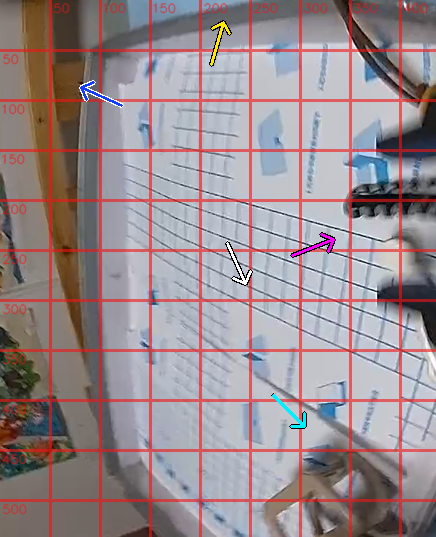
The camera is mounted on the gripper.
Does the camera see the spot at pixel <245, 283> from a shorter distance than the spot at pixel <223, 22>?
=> no
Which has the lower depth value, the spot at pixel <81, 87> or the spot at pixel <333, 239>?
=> The spot at pixel <333, 239>, it seems.
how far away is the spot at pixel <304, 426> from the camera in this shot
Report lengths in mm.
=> Close to 201 millimetres.
